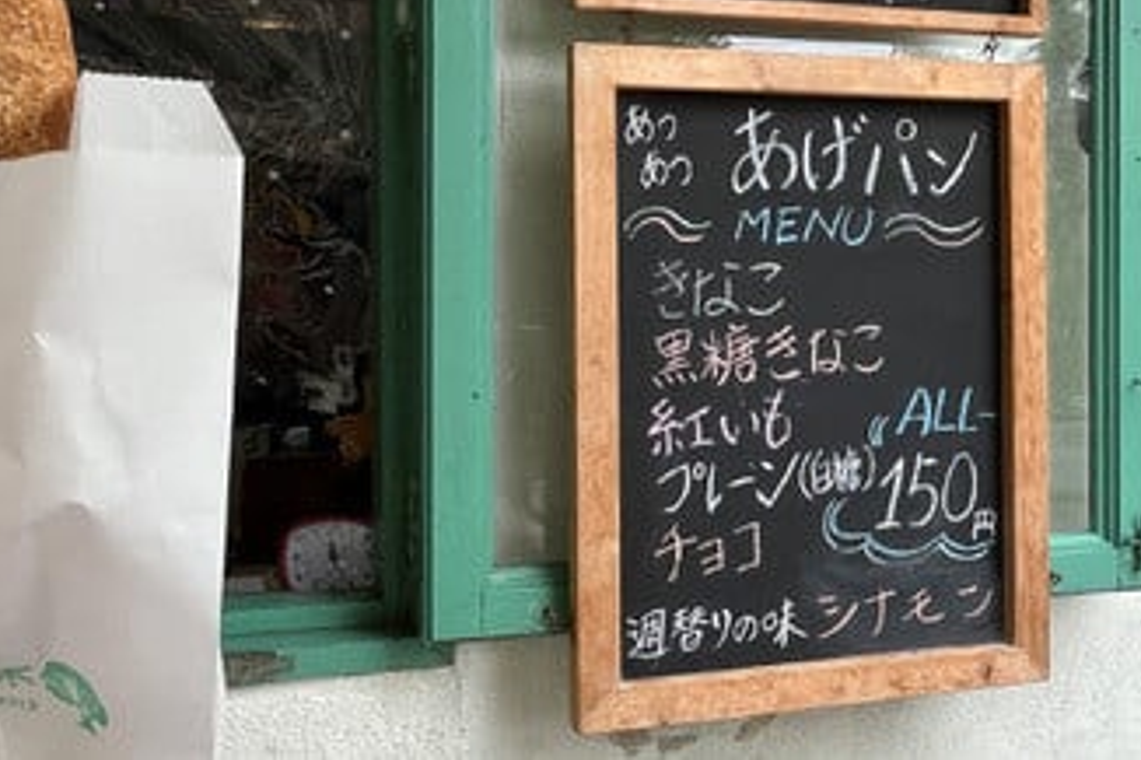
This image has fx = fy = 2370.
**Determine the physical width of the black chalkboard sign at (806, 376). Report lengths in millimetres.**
399 mm.

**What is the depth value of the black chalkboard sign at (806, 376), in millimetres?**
2082 mm.

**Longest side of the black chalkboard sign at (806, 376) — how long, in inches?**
22.0 in.

